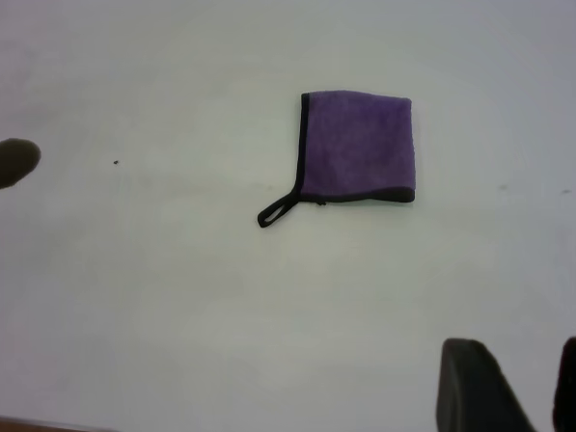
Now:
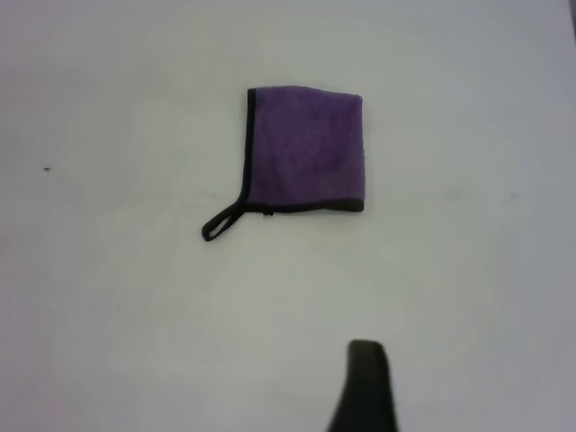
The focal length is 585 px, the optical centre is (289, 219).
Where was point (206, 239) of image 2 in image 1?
[262, 225]
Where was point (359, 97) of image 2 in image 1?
[408, 100]
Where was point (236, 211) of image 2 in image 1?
[290, 201]
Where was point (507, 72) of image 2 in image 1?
[552, 80]
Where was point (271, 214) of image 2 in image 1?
[324, 204]
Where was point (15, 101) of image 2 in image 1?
[90, 106]
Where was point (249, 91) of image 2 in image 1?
[303, 95]
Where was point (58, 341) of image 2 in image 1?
[120, 315]
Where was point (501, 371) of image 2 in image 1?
[560, 356]
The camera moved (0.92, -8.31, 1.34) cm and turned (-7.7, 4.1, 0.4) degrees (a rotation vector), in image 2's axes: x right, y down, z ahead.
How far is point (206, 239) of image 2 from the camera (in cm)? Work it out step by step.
Same point in image 1: (262, 225)
Lens distortion: small
Corrected for the turn = (262, 225) rotated by (7.7, -4.1, -0.4) degrees = (219, 146)
Shift in y = 146 - 239 = -93 px
Pixels from centre = 146 - 219 = -73 px
Depth = (focal length × move down - pixels from centre × move ahead) / shift = (585 × (-8.31) - (-73) × 1.34) / (-93) = (-4861.35 - (-97.82)) / (-93) = -4763.53 / (-93) = 51.2 cm
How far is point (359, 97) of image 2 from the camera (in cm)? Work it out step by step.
Same point in image 1: (408, 100)
Lens distortion: small
Corrected for the turn = (408, 100) rotated by (7.7, -4.1, -0.4) degrees = (367, 17)
Shift in y = 17 - 97 = -80 px
Pixels from centre = 17 - 219 = -202 px
Depth = (focal length × move down - pixels from centre × move ahead) / shift = (585 × (-8.31) - (-202) × 1.34) / (-80) = (-4861.35 - (-270.68)) / (-80) = -4590.67 / (-80) = 57.4 cm
